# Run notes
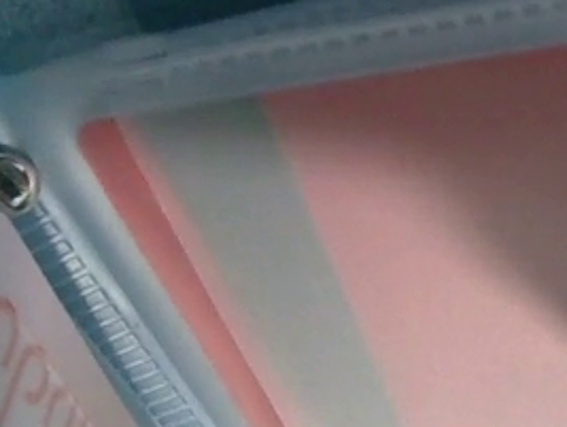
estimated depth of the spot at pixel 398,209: 76 mm.
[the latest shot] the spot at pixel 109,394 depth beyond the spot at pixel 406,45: 31 mm.
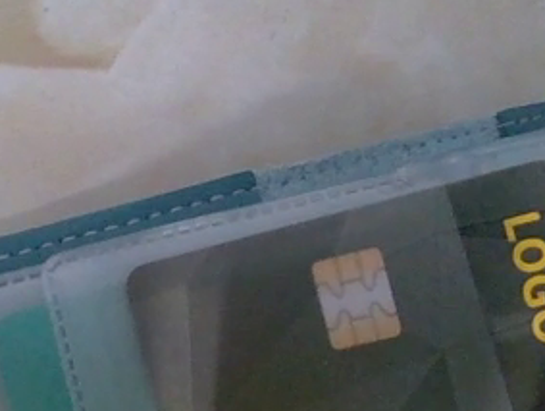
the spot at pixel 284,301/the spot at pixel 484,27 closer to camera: The spot at pixel 284,301.
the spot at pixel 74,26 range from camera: 106 mm.
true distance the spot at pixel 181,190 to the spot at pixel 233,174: 9 mm.
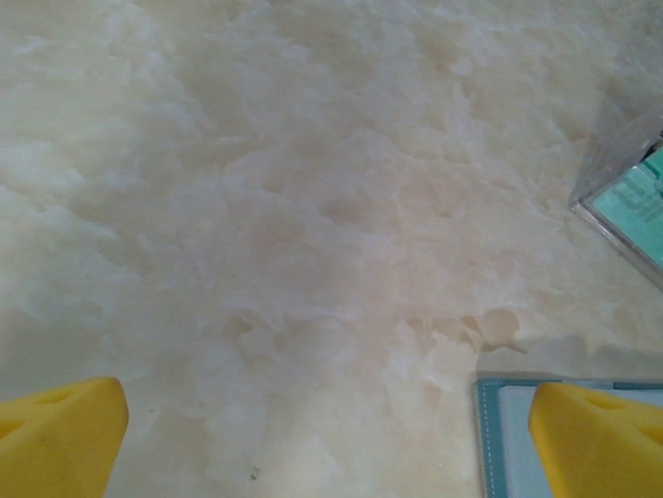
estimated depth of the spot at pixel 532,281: 263 mm.
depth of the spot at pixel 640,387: 257 mm.
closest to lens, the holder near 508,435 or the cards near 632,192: The holder.
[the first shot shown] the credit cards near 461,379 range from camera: 91 mm.
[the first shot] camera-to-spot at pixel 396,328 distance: 87 mm.
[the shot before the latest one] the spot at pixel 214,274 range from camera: 99 mm.
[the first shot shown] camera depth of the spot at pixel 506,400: 93 mm.
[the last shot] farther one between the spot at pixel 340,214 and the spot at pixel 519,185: The spot at pixel 519,185.
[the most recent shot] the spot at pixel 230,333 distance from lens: 199 mm.
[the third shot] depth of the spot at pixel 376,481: 194 mm.
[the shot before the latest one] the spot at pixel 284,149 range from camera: 120 mm.
